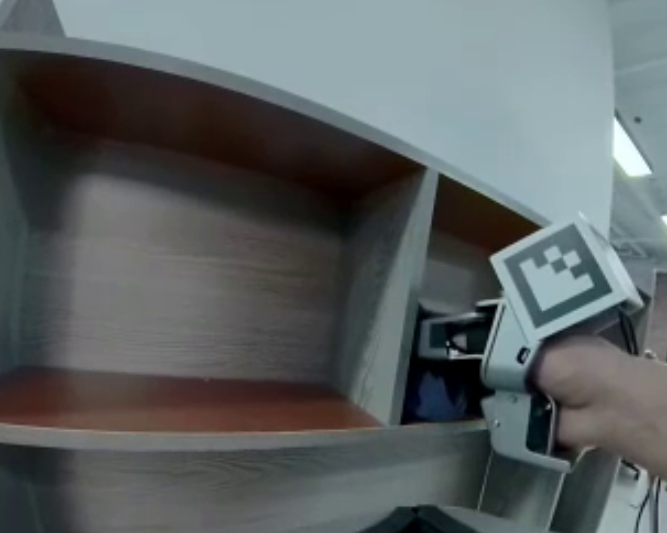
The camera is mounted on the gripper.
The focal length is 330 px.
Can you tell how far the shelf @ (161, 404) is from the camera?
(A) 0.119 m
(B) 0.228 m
B
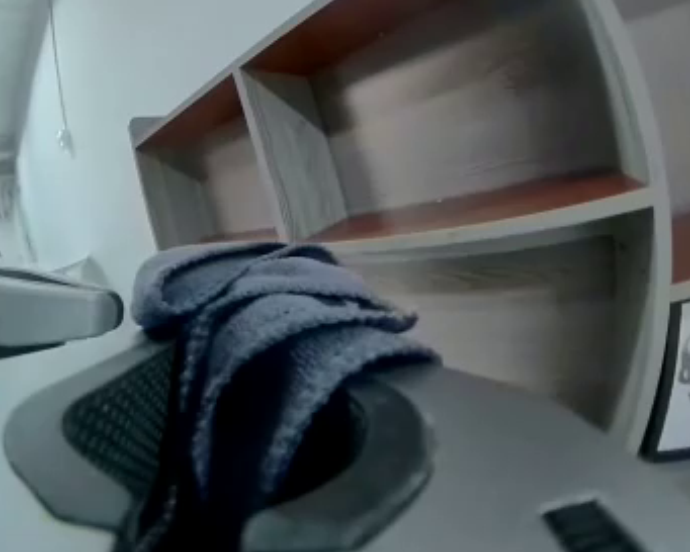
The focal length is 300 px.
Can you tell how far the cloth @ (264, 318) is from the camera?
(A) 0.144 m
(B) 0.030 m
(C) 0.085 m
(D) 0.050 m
C
